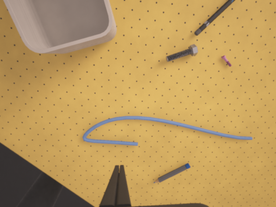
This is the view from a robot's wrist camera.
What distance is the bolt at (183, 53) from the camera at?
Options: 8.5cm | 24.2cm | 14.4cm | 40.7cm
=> 24.2cm
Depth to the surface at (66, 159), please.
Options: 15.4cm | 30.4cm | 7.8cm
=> 30.4cm
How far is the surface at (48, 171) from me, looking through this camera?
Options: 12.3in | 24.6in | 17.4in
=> 12.3in
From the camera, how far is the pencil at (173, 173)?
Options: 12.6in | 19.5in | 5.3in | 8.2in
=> 12.6in
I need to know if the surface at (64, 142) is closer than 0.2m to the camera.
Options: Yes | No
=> No
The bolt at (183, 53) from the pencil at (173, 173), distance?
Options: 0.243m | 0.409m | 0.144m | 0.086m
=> 0.243m
